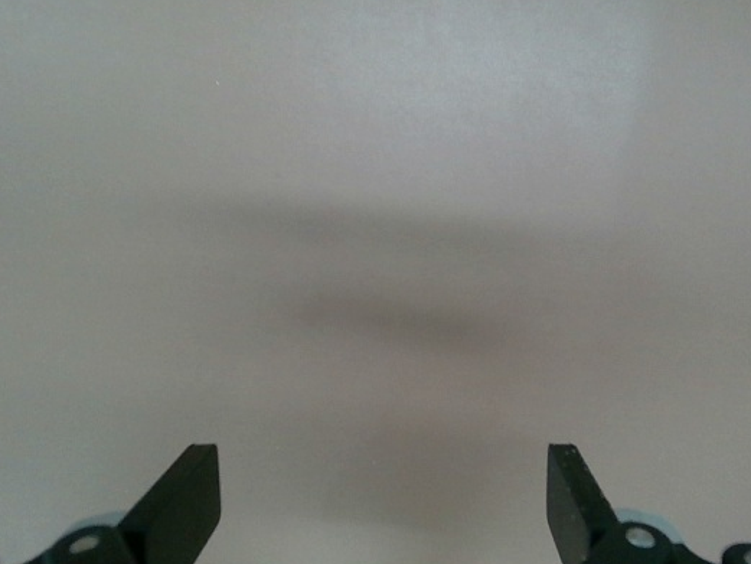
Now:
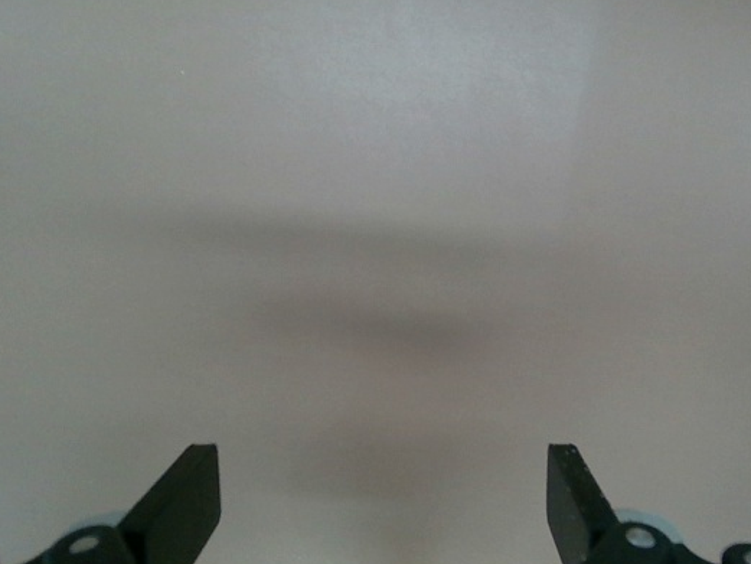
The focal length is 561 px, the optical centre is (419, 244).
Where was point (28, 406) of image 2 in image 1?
[65, 415]
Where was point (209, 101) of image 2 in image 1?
[244, 112]
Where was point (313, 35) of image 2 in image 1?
[350, 43]
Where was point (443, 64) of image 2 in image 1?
[485, 71]
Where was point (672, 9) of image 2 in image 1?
[735, 10]
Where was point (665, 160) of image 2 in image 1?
[724, 173]
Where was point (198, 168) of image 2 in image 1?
[232, 180]
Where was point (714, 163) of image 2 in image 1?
out of view
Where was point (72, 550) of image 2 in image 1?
on the gripper
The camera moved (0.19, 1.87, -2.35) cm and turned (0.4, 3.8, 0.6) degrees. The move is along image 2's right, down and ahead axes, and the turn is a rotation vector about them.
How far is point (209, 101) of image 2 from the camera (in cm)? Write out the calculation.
In image 1: (244, 112)
Lens distortion: small
Corrected for the turn = (244, 112) rotated by (-0.4, -3.8, -0.6) degrees = (201, 115)
Parallax in y = 115 − 101 = 14 px
Pixels from centre = 115 − 244 = -129 px
Depth = (focal length × move down − pixels from centre × move ahead) / parallax = (561 × 1.87 − (-129) × (-2.35)) / 14 = (1049.07 − 303.15) / 14 = 745.92 / 14 = 53.3 cm
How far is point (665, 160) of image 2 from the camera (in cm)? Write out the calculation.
In image 1: (724, 173)
Lens distortion: small
Corrected for the turn = (724, 173) rotated by (-0.4, -3.8, -0.6) degrees = (676, 176)
Parallax in y = 176 − 160 = 16 px
Pixels from centre = 176 − 244 = -68 px
Depth = (focal length × move down − pixels from centre × move ahead) / parallax = (561 × 1.87 − (-68) × (-2.35)) / 16 = (1049.07 − 159.8) / 16 = 889.27 / 16 = 55.6 cm
